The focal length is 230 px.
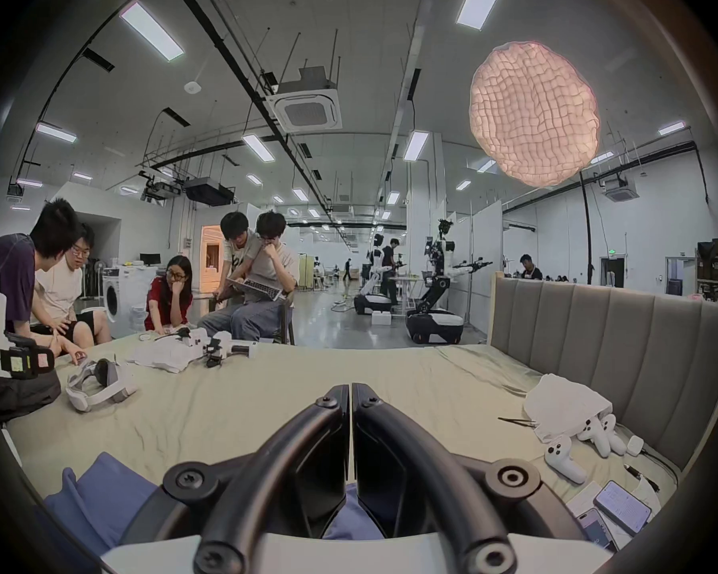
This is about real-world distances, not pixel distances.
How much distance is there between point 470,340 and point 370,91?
5188 mm

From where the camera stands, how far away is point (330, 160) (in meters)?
6.559

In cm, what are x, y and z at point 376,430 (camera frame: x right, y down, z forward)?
(0.6, 5.2, 7.1)

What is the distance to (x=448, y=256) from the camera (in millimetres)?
2478

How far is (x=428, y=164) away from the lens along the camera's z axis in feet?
18.770

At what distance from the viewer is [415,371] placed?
2.584 feet

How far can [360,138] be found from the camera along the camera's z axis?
5691 mm

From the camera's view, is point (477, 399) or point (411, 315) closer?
point (477, 399)

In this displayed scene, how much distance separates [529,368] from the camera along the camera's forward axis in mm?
707

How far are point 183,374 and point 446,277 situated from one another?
2.632 meters

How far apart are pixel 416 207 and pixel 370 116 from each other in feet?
8.992

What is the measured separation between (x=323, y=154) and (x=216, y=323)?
6.815m

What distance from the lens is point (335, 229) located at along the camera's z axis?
7.664 meters

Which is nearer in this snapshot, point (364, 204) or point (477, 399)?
point (477, 399)

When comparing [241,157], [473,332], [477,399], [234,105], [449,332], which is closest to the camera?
[477,399]

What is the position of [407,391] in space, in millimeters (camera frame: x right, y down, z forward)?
(151, 324, 644)

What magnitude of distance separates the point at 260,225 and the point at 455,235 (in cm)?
347.3

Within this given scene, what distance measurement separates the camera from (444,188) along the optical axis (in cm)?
574.6

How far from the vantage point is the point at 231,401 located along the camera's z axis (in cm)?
51.4

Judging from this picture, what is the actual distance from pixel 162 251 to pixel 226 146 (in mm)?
4264

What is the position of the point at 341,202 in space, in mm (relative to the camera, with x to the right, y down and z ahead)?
(-619, -3089, 7908)

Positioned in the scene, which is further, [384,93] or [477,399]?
[384,93]

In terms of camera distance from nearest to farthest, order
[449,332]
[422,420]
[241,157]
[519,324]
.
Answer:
[422,420] < [519,324] < [449,332] < [241,157]
